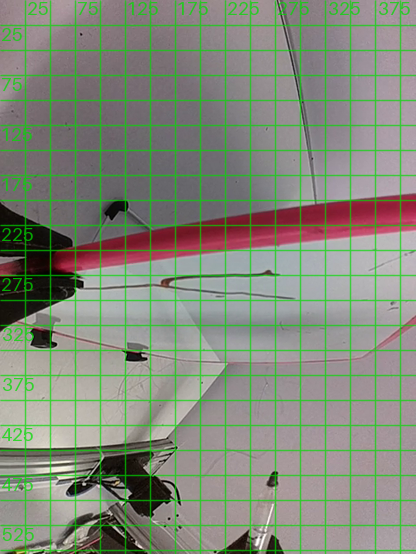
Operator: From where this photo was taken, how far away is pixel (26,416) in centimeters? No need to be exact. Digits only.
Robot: 30
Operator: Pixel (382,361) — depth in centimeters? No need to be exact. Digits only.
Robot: 65
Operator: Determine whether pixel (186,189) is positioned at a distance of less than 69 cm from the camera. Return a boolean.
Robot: true
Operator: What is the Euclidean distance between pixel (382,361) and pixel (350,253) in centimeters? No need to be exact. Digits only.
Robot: 74
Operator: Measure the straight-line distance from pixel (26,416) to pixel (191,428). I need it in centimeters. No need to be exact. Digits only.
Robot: 52
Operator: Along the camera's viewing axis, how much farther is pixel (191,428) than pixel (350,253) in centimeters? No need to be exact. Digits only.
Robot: 66
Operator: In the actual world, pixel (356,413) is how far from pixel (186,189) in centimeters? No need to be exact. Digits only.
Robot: 65
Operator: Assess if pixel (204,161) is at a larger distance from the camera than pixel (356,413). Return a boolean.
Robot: false
